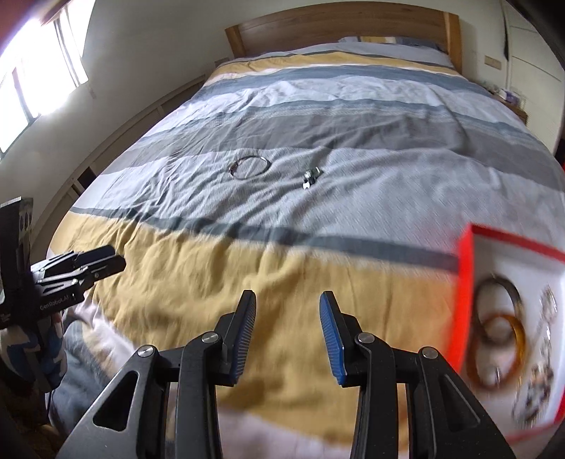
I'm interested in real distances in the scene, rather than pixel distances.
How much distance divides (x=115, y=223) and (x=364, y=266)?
482 millimetres

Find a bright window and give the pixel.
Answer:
(38, 71)

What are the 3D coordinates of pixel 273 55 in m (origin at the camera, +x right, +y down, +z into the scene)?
(-0.092, -1.260, 1.082)

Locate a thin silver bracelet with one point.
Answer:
(249, 166)

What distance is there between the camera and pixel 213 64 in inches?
60.03

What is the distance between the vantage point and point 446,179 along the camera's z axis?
0.234 meters

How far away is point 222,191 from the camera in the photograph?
32.5cm

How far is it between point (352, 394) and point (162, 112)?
207.3cm

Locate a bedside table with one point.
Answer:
(520,112)

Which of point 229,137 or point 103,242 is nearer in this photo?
point 103,242

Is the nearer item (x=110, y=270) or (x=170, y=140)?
(x=110, y=270)

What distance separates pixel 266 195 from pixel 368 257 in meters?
0.164

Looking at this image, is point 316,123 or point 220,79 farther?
point 220,79

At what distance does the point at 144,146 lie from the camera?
0.663 metres

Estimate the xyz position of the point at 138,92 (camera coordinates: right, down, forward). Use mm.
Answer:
(-1168, -1168, 1111)

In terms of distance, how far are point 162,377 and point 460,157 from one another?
407 mm

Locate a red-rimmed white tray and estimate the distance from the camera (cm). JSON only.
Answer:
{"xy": [463, 293], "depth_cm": 14.6}

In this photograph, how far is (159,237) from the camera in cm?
30.3

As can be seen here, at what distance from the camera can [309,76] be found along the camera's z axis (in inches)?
28.93

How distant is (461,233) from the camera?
191 mm

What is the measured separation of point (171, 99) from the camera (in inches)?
55.98
